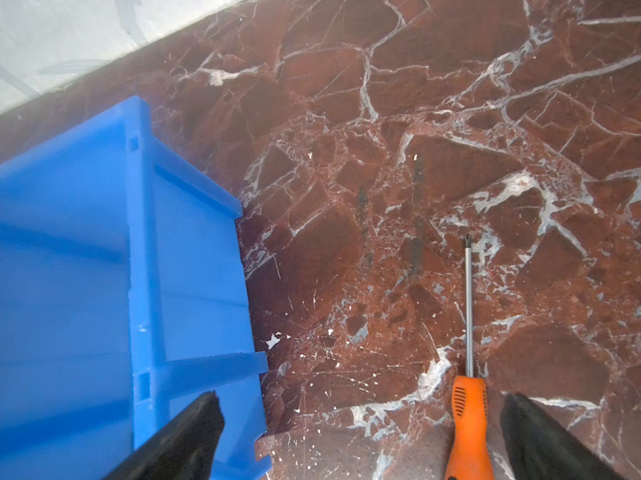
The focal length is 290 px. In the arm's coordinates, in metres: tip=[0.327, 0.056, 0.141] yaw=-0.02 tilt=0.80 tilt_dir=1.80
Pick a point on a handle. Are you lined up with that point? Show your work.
Handle: at (468, 426)
Where the gripper would land, going straight down: (398, 366)
Gap right in the picture ≈ 0.046 m
Gap up in the picture ≈ -0.030 m
Picture right, in the arm's axes = (cos(yaw), sin(yaw)) = (cos(-0.02), sin(-0.02)) = (1.000, -0.020)
Picture up, in the arm's axes = (-sin(yaw), cos(yaw)) = (0.020, 1.000)
Move = gap right · picture right + gap up · picture up = 0.046 · (1.000, -0.020) + (-0.030) · (0.020, 1.000) = (0.045, -0.031) m
New position = tip + move = (0.327, 0.056) + (0.045, -0.031) = (0.372, 0.025) m
Length of the move = √(0.045² + (-0.031)²) = 0.055 m
Lined up (within 0.02 m)? 0.055 ≥ 0.02, so no
